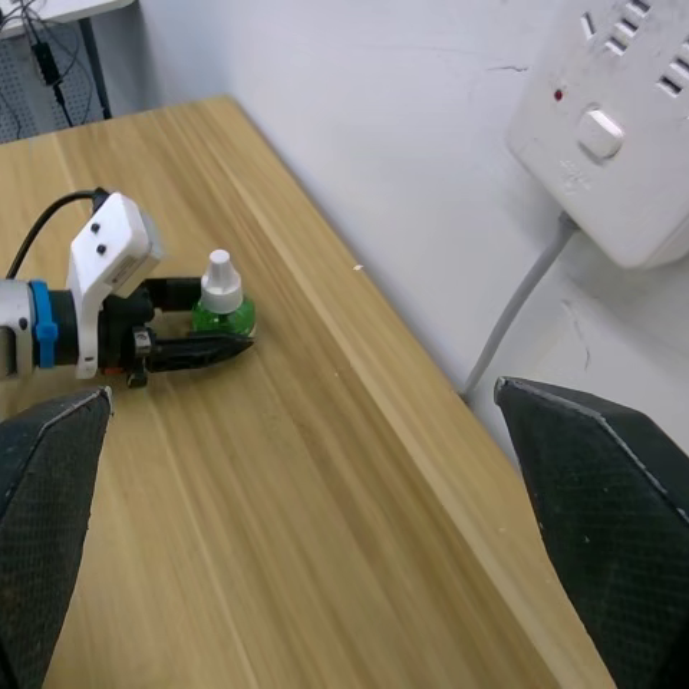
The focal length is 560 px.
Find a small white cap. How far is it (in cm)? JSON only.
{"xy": [221, 283], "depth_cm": 37.0}
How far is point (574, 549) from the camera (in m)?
0.08
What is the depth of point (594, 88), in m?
0.19
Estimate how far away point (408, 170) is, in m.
0.36
